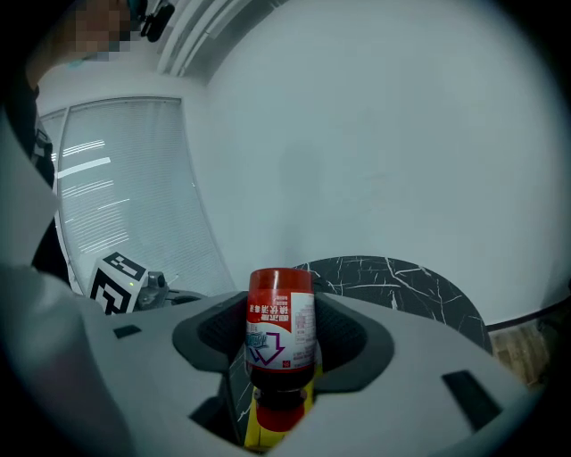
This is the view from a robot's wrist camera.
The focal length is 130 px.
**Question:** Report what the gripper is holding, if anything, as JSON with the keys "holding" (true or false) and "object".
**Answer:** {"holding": true, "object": "upside-down dark red bottle with a printed label"}

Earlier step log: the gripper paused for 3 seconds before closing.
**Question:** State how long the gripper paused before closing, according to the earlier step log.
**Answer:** 3 seconds

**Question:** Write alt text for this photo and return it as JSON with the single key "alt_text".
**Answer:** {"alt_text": "Fisheye view from a gripper holding an upside-down red bottle near a round black marbled table, with a pale wall and window blinds behind."}

**Question:** Depth to the bottle at (282, 335), please. Report lengths in centimetres.
**Answer:** The camera is separated from the bottle at (282, 335) by 6.5 cm.

**Question:** Depth to the point at (315, 109), please. Report lengths in centimetres.
**Answer:** The image puts the point at (315, 109) at a depth of 55.8 cm.

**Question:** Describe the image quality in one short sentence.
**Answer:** The view is a wide-angle fisheye image with dark, vignetted corners and a cool bluish tint.

